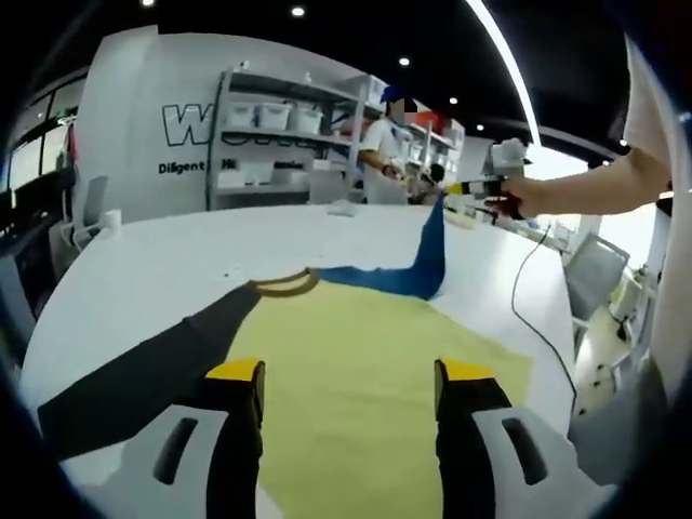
pixel column 280, row 207 depth estimate ... 1.0 metres
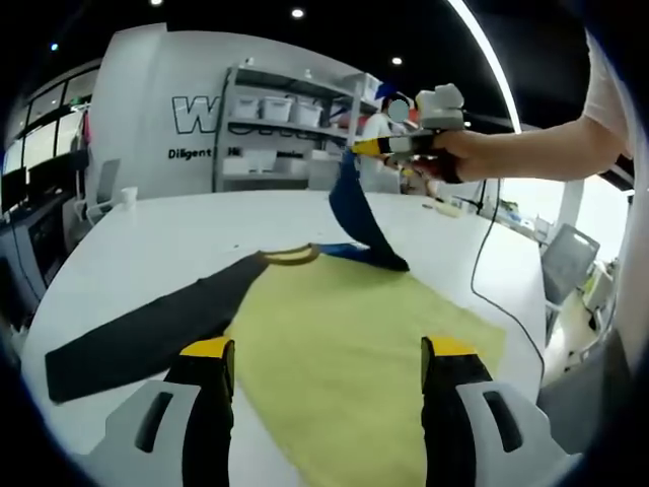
pixel column 339, row 158 depth estimate ... 2.5 metres
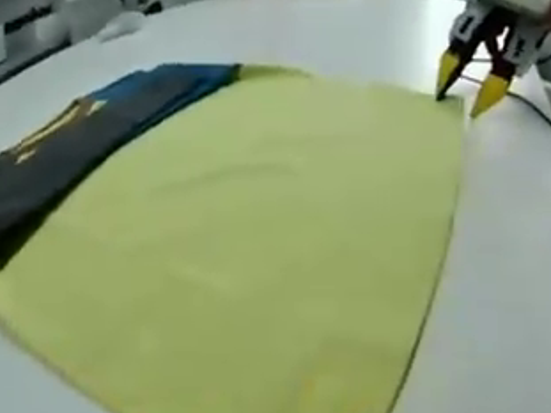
pixel column 183, row 15 depth estimate ... 1.0 metres
